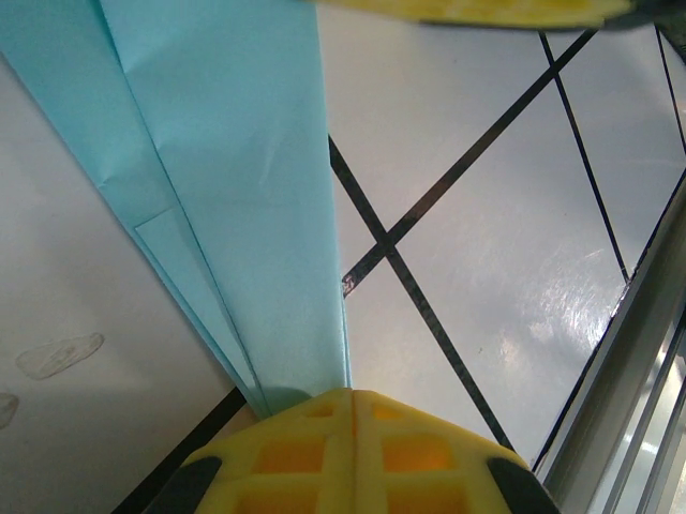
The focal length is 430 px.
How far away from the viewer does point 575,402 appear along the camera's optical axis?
15.8 centimetres

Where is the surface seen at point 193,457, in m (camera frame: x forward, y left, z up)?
(0.065, 0.023, -0.031)

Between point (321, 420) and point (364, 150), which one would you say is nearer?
point (321, 420)

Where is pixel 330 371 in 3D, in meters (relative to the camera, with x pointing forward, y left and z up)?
(0.090, 0.002, -0.024)

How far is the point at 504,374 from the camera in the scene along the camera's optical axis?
5.19 inches

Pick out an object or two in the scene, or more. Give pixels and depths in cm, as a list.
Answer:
- paper [236, 193]: 7.8 cm

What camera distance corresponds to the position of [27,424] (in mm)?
63

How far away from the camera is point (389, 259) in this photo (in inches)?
4.09

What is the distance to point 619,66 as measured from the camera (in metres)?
0.178

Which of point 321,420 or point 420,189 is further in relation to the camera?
point 420,189

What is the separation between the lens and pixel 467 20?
110 millimetres

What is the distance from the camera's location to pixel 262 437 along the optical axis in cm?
7.1

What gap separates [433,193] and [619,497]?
167mm

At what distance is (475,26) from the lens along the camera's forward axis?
12.2 cm

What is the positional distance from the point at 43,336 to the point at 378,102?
8.3 cm

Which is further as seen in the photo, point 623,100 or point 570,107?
point 623,100

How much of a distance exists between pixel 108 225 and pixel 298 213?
0.112 ft
